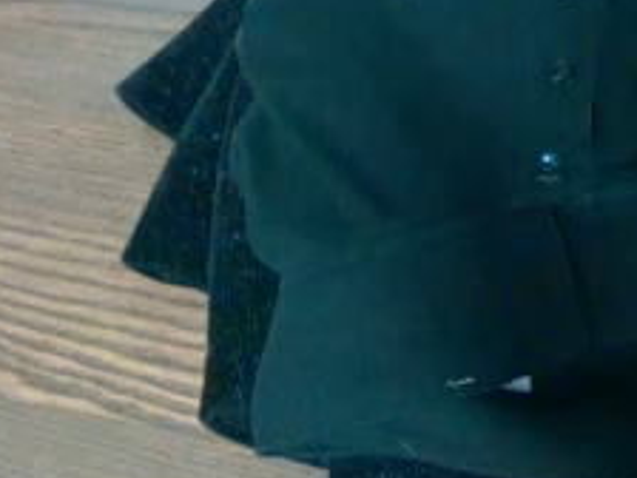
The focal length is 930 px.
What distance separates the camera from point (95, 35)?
1.712 ft

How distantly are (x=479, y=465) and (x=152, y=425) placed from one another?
6.37 inches

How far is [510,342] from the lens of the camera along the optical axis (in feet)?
1.037

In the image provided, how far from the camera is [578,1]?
1.125ft

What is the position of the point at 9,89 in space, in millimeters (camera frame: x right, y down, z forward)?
(-153, -77, 520)

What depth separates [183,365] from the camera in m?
0.429

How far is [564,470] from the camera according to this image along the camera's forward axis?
0.308 meters

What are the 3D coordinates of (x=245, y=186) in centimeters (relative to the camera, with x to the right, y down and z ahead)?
(-2.5, -2.0, 37.0)

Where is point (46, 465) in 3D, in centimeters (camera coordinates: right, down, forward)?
(-11.2, 9.7, 42.5)

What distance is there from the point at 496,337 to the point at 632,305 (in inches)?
1.94

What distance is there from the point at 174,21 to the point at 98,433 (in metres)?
0.218

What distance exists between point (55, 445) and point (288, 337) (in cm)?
14.1

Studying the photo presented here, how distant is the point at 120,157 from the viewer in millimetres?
485

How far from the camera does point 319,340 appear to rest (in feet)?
1.103

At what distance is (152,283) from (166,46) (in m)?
0.119

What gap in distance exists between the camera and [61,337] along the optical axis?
0.450m

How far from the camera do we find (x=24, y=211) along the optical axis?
0.485 metres

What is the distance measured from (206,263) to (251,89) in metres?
0.093
